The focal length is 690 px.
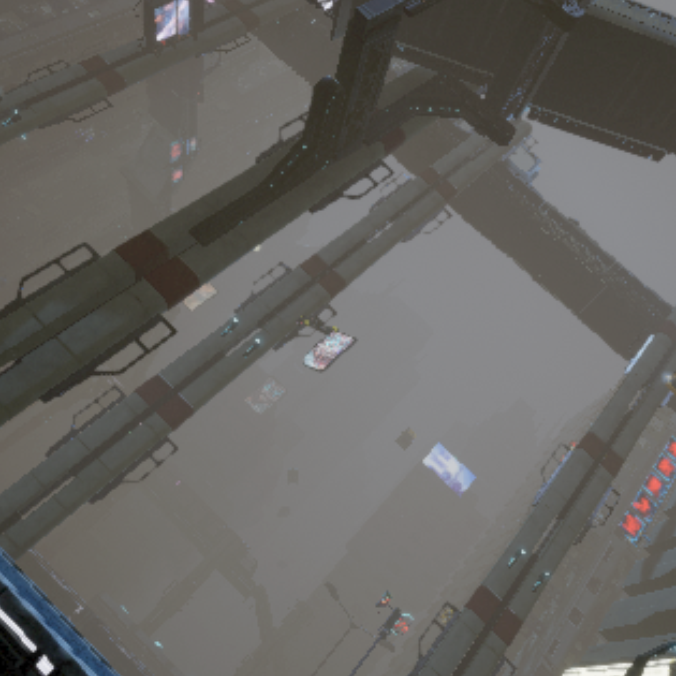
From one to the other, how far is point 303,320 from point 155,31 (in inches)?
663

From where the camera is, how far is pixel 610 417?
106 feet

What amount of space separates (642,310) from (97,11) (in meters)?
54.5

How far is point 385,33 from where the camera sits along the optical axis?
699 inches

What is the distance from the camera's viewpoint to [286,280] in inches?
1287

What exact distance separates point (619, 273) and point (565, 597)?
102 ft

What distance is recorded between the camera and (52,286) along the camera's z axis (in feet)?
63.7

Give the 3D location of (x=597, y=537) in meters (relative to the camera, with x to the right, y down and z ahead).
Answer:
(23.08, 17.36, 59.07)

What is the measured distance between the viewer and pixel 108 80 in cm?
3585

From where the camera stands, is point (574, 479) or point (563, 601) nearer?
point (574, 479)

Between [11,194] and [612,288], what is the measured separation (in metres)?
69.2

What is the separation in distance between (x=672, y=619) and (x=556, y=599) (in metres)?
24.2

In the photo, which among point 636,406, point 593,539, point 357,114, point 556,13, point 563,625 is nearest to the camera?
point 556,13

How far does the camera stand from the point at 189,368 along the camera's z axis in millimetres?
30172

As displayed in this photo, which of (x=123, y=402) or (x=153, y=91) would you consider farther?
(x=153, y=91)

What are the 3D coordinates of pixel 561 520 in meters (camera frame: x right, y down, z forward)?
(9.93, 7.90, 29.67)

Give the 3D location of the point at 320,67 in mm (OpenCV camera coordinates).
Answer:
(-904, -18042, 44839)

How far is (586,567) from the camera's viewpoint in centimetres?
5687

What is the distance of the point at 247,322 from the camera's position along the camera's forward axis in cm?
3150

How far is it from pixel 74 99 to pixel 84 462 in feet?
58.9

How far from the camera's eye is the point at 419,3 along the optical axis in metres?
17.8

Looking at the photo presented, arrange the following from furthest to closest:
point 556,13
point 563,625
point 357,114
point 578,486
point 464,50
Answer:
point 563,625 → point 578,486 → point 464,50 → point 357,114 → point 556,13

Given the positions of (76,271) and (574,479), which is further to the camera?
(574,479)
